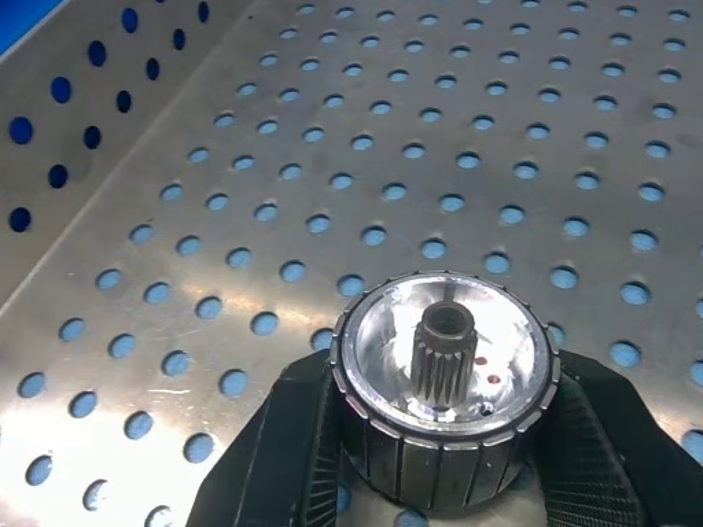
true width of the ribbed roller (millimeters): 33
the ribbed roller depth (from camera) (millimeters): 82
